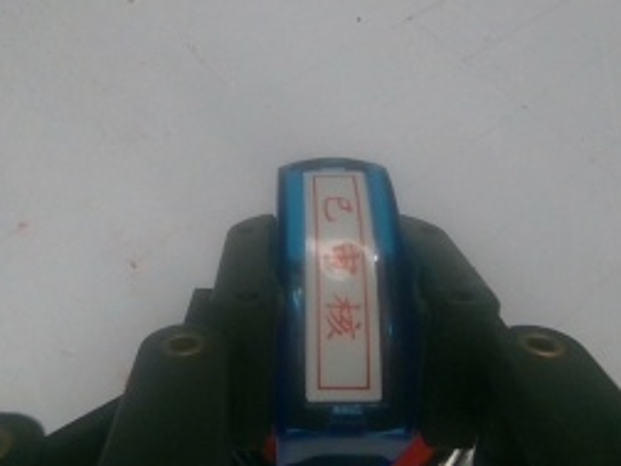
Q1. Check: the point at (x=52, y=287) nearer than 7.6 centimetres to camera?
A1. no

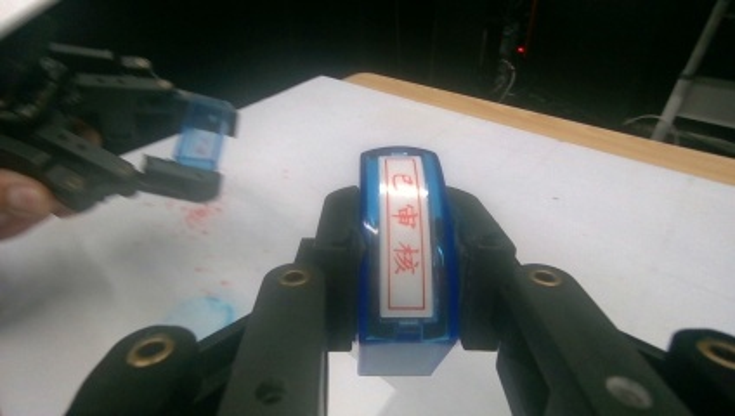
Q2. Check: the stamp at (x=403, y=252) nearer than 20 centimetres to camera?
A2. yes

